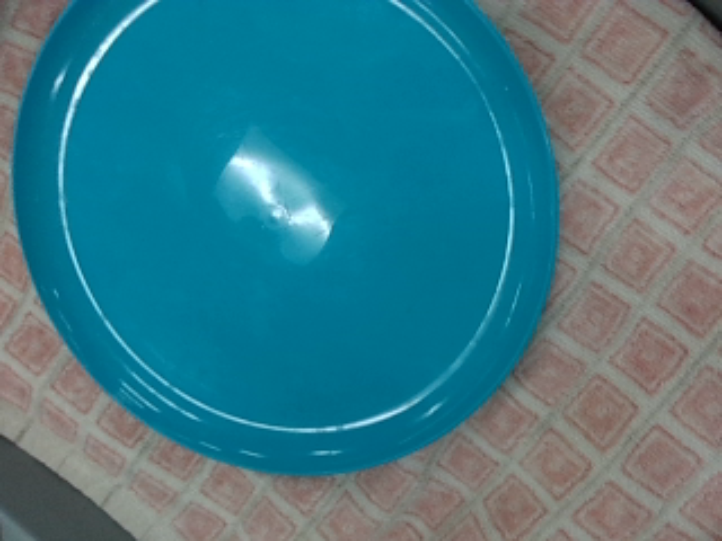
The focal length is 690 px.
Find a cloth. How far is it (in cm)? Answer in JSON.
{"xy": [599, 442], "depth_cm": 21.4}
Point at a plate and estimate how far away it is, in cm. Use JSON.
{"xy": [287, 206], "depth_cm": 22.1}
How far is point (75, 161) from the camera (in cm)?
23.2
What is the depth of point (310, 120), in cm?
21.4
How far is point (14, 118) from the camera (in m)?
0.236
